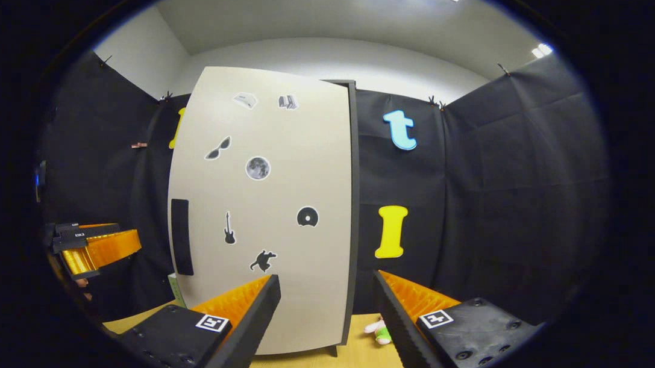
Can you tell how far pixel (300,262) is from the camera? Tell me briefly.
Estimated at 11.9 in.
Looking at this photo, would you say pixel (464,149) is nearer to the camera than pixel (276,156)?
No
Estimate the distance from the camera to pixel (398,196). Tell me briefly.
32.6 in from the camera.
how far between pixel (457,87) and pixel (298,108)
Tell me briefly.
Looks like 56.7 in.
Tell me: pixel (298,108) or pixel (457,87), which is nearer the camera? Answer in a sentence.
Pixel (298,108) is closer.
From this vantage point, how far off is pixel (311,56)? Answer in a sentence.
I'd say 40.3 in.
